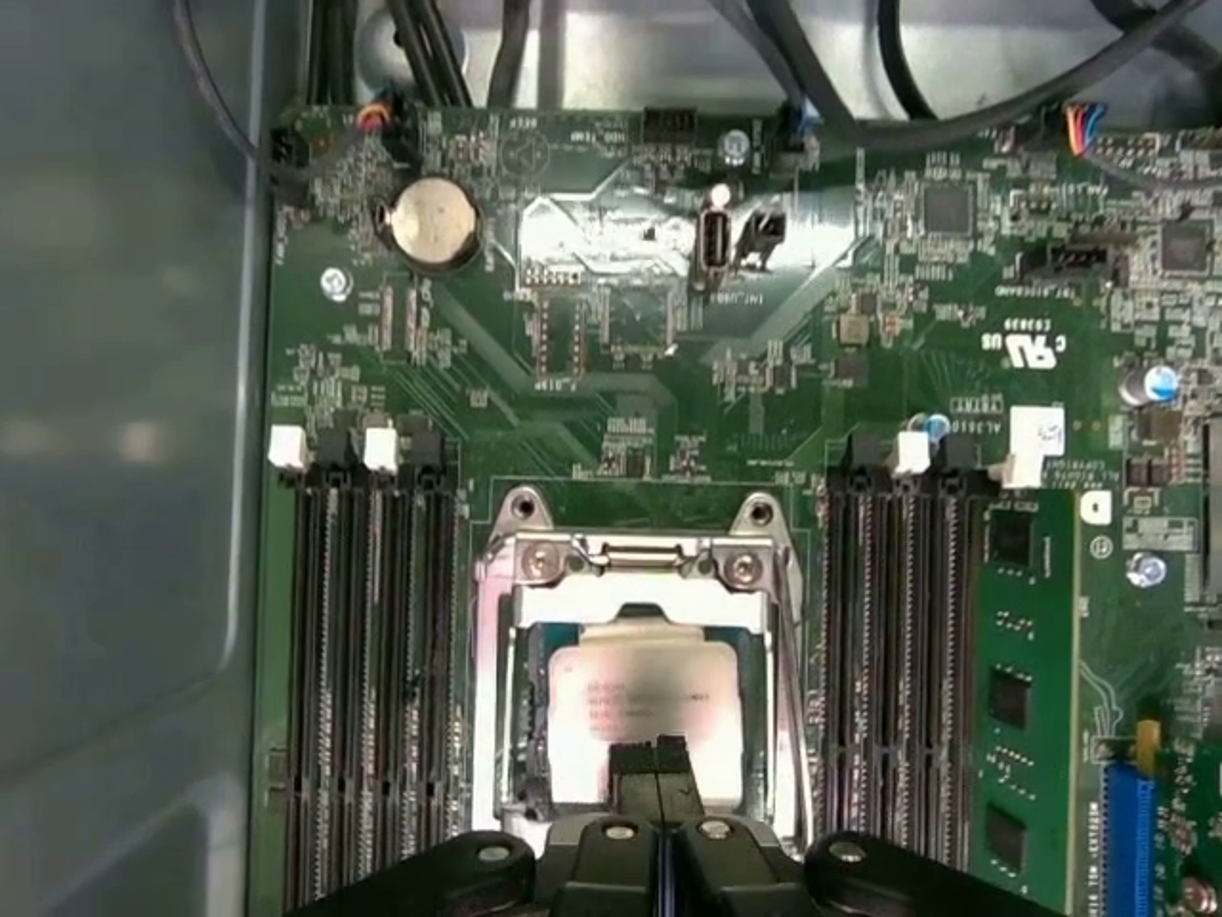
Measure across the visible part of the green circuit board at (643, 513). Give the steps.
True size: about 22.4 cm
Edges: (264, 513), (1207, 513)
Apparent size = 1207 - 264 = 943 px
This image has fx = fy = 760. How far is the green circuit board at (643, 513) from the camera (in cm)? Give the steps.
Distance from the camera = focal length * true size / apparent size = 760 * 22.4 / 943 = 18.1 cm
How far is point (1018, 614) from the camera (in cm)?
15.9
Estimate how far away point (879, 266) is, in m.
0.181
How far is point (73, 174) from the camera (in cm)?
11.7
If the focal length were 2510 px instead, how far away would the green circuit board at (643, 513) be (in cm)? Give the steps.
Distance from the camera = focal length * true size / apparent size = 2510 * 22.4 / 943 = 59.6 cm
